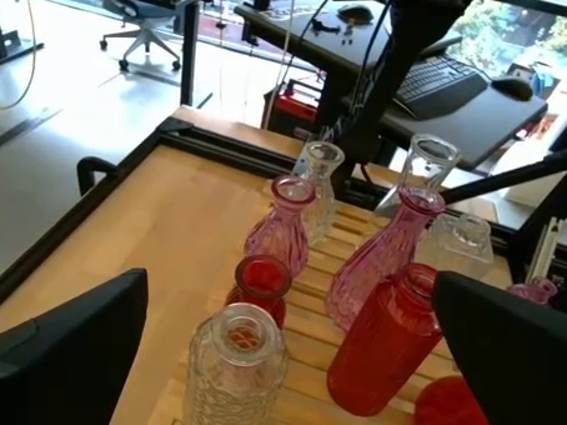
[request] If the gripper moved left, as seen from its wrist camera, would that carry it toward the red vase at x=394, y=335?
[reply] no
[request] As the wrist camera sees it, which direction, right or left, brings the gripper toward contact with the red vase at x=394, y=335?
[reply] right
